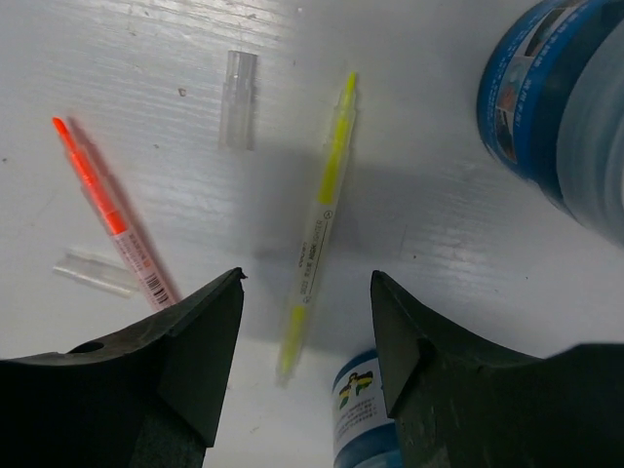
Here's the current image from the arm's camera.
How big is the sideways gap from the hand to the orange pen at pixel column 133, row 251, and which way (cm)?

left: 7.0 centimeters

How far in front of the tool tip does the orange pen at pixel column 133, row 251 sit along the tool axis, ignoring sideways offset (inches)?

0.4 inches

